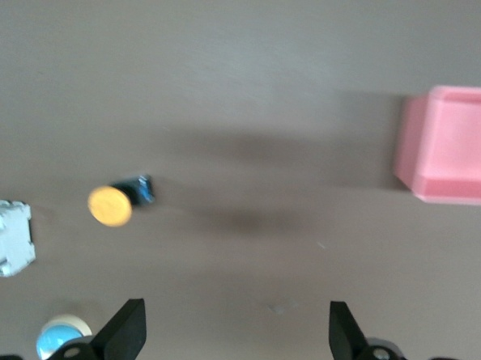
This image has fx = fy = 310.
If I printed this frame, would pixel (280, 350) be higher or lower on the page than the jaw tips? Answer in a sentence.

Pixel (280, 350) is lower in the frame.

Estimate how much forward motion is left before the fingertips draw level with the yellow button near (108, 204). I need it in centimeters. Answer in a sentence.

Ignoring sideways offset, the yellow button near (108, 204) is ahead of the fingertips along the gripper's pointing direction by 14.4 cm.

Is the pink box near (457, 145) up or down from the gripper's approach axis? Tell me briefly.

Go up.

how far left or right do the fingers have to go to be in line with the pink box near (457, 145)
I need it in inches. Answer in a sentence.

Seen from the wrist camera, the pink box near (457, 145) is offset from the fingertips by 9.7 in to the right.

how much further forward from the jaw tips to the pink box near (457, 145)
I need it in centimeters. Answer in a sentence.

Only counting the approach direction, the pink box near (457, 145) is forward of the fingertip plane by 21.6 cm.

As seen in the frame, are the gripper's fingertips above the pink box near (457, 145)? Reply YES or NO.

NO.

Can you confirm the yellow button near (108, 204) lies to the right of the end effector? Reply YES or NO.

NO

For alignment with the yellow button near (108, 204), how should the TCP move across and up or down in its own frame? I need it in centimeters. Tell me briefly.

Go 13.5 cm to the left and 3.5 cm up.

